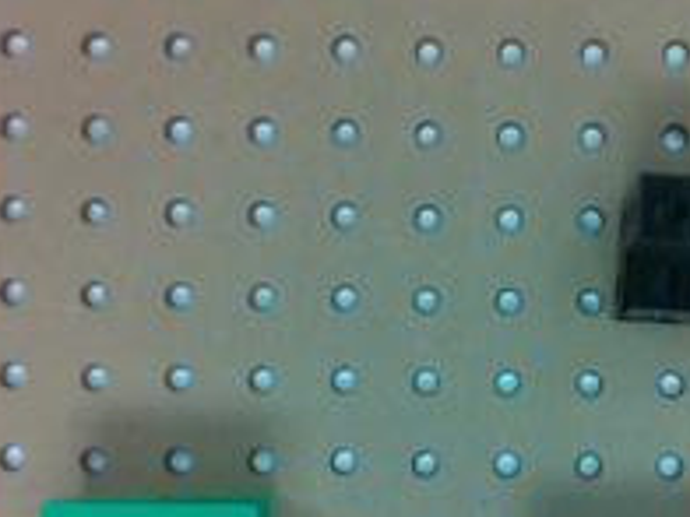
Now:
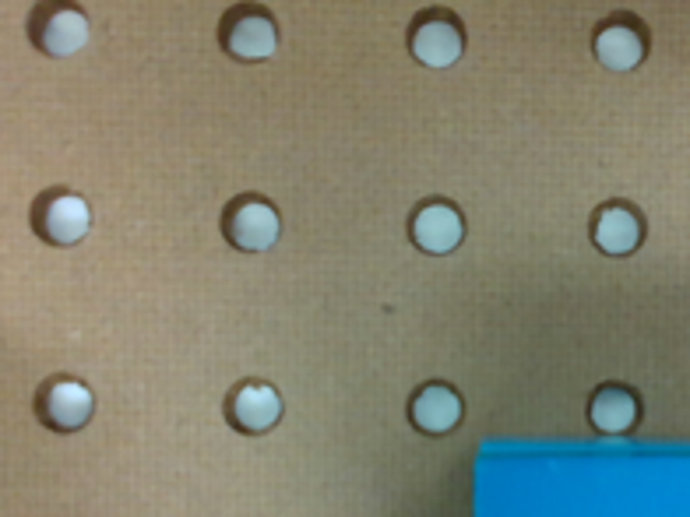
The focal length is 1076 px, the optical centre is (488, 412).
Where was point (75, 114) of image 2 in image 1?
[350, 418]
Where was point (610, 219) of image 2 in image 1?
[586, 460]
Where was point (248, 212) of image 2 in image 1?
[423, 458]
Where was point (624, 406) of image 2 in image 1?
out of view
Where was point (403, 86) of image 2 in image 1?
[492, 404]
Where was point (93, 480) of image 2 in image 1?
out of view
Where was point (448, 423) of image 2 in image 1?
out of view
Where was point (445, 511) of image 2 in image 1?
out of view
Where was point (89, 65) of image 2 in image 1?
[356, 396]
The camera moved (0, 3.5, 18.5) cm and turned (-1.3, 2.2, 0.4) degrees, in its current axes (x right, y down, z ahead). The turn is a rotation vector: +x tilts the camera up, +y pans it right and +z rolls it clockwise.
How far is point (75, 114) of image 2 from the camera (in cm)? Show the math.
Match in image 1: (350, 418)
Lens distortion: small
Without the rotation = (350, 418) rotated by (1.3, -2.2, -0.4) degrees = (308, 395)
Parallax in y = 395 - 114 = 281 px
Pixels from centre = 395 - 412 = -17 px
Depth = (focal length · move down - pixels from centre · move ahead) / parallax = (1076 · 3.5 - (-17) · 18.5) / 281 = (3766 - (-314.5)) / 281 = 4080.5 / 281 = 14.5 cm
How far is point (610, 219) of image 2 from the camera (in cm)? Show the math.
Match in image 1: (586, 460)
Lens distortion: small
Without the rotation = (586, 460) rotated by (1.3, -2.2, -0.4) degrees = (545, 435)
Parallax in y = 435 - 219 = 216 px
Pixels from centre = 435 - 412 = 23 px
Depth = (focal length · move down - pixels from centre · move ahead) / parallax = (1076 · 3.5 - 23 · 18.5) / 216 = (3766 - 425.5) / 216 = 3340.5 / 216 = 15.5 cm
